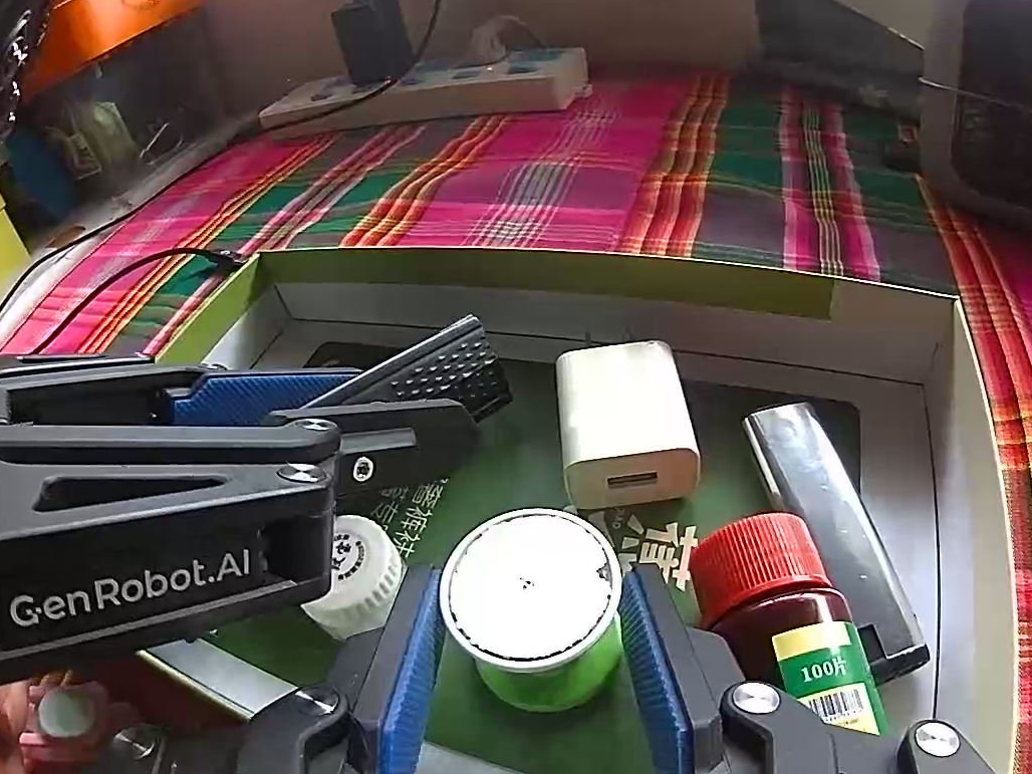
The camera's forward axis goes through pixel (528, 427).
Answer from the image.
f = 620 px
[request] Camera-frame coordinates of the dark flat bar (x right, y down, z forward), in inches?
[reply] (2.8, 0.8, 5.1)
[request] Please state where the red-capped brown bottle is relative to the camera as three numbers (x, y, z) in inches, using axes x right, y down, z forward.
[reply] (1.8, 1.3, 4.0)
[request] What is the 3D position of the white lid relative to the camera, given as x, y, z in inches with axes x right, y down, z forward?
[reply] (0.1, 1.3, 4.2)
